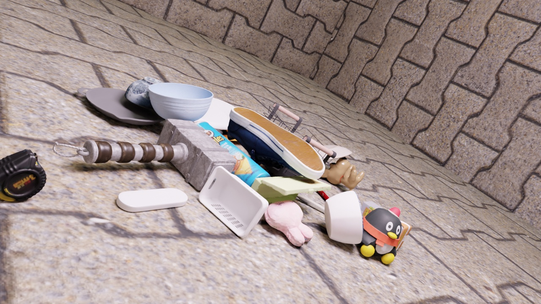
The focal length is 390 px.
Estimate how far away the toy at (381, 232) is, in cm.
88.4
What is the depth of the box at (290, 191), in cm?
85.8
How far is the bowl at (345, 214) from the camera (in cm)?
85.8
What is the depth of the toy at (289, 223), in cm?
78.9
